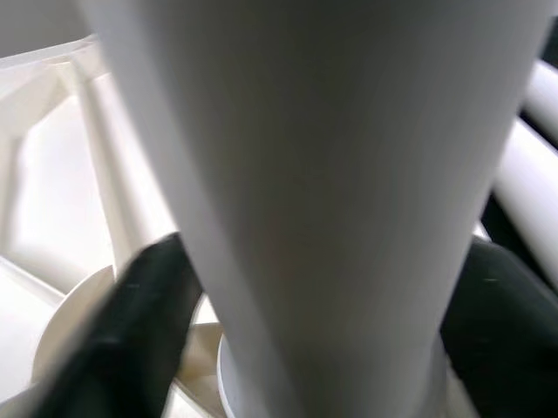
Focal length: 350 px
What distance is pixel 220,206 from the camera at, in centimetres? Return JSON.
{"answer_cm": 5.4}
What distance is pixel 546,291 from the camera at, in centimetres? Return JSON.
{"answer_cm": 6.5}
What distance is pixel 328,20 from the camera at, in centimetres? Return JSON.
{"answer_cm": 3.8}
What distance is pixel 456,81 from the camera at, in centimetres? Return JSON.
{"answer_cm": 4.3}
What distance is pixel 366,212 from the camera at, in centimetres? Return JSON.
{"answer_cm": 4.8}
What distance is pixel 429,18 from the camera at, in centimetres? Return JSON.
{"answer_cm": 3.8}
